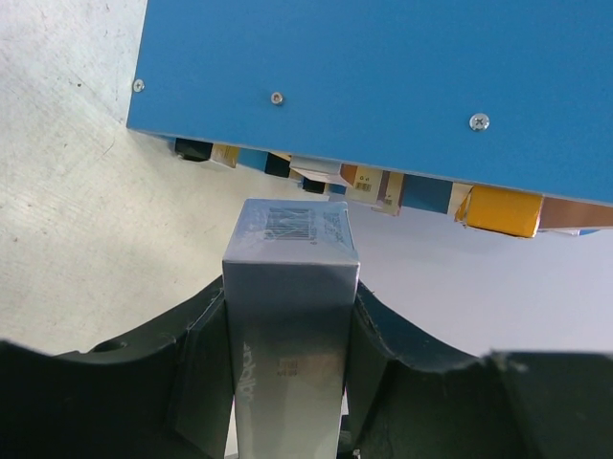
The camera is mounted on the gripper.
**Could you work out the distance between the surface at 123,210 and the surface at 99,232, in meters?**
0.029 meters

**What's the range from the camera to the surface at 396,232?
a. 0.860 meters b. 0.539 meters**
a.

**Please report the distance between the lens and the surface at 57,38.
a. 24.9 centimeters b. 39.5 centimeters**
a.

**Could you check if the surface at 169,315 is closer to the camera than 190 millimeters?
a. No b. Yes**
b.

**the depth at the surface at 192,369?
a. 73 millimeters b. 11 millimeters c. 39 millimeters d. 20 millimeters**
a.

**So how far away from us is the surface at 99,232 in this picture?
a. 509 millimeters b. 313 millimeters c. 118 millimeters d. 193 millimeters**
b.

